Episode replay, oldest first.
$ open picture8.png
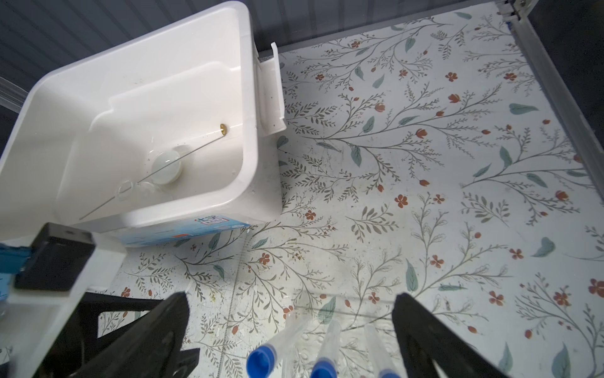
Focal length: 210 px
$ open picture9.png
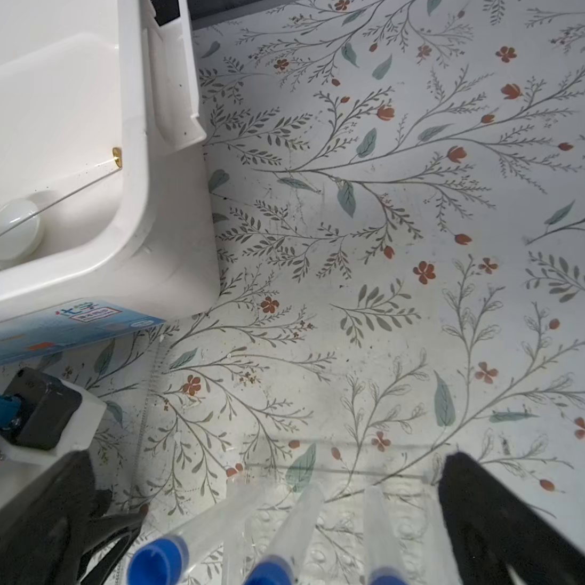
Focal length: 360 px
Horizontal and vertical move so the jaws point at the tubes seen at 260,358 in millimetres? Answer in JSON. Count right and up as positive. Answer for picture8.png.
{"right_mm": -17, "up_mm": -62}
